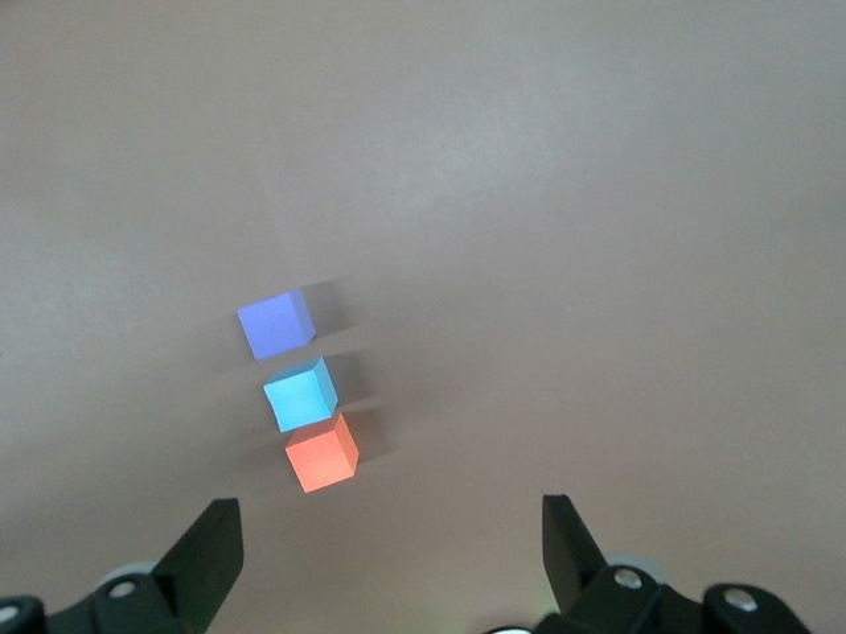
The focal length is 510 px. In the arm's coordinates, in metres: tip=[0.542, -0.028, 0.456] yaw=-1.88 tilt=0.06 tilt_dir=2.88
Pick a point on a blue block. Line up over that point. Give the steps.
Blue block: at (300, 392)
Going straight down, the gripper lands at: (412, 303)
Offset right in the picture ≈ -0.126 m
Offset up in the picture ≈ -0.090 m
Picture right, in the arm's axes = (cos(yaw), sin(yaw)) = (cos(-1.88), sin(-1.88)) = (-0.304, -0.953)
Picture up, in the arm's axes = (-sin(yaw), cos(yaw)) = (0.953, -0.304)
Move = offset right · picture right + offset up · picture up = -0.126 · (-0.304, -0.953) + (-0.090) · (0.953, -0.304) = (-0.047, 0.147) m
Target = tip + move = (0.542, -0.028) + (-0.047, 0.147) = (0.495, 0.119) m
Length of the move = √((-0.047)² + 0.147²) = 0.154 m
Already lined up (within 0.02 m)? 0.154 ≥ 0.02, so no
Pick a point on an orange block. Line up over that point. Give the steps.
Orange block: at (321, 449)
Going straight down, the gripper lands at: (412, 303)
Offset right in the picture ≈ -0.106 m
Offset up in the picture ≈ -0.160 m
Picture right, in the arm's axes = (cos(yaw), sin(yaw)) = (cos(-1.88), sin(-1.88)) = (-0.304, -0.953)
Picture up, in the arm's axes = (-sin(yaw), cos(yaw)) = (0.953, -0.304)
Move = offset right · picture right + offset up · picture up = -0.106 · (-0.304, -0.953) + (-0.160) · (0.953, -0.304) = (-0.120, 0.150) m
Target = tip + move = (0.542, -0.028) + (-0.120, 0.150) = (0.422, 0.122) m
Length of the move = √((-0.120)² + 0.150²) = 0.192 m
Already lined up (within 0.02 m)? 0.192 ≥ 0.02, so no
